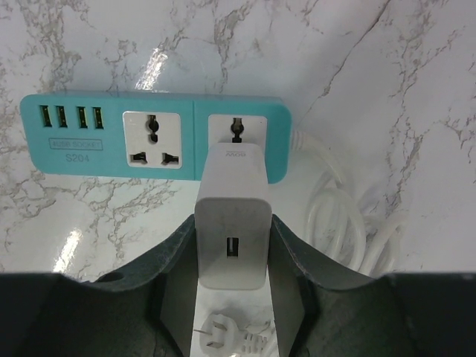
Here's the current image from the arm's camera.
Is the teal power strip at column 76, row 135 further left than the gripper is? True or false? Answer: true
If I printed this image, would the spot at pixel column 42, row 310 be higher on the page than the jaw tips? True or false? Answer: false
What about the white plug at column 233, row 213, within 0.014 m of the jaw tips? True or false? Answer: false
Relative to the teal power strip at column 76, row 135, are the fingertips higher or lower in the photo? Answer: lower
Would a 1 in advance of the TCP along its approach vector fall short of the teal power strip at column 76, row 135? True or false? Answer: true
